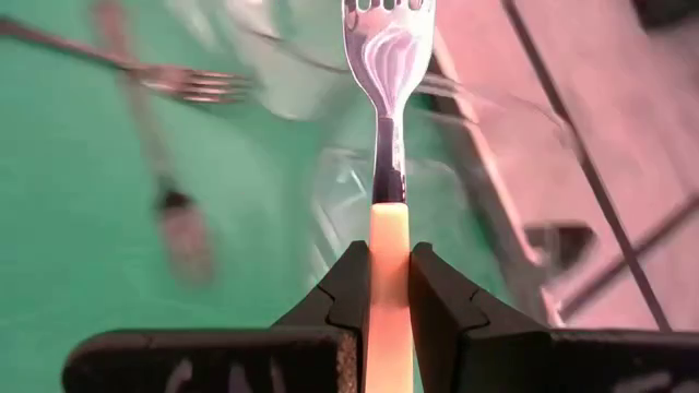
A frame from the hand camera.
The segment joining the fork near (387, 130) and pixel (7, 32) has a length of 0.283 metres.
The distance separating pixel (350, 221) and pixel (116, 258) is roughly 0.161 metres.
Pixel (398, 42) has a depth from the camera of 0.093 metres.
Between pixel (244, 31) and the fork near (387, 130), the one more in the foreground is the fork near (387, 130).
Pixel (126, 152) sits 0.238 metres from the camera.
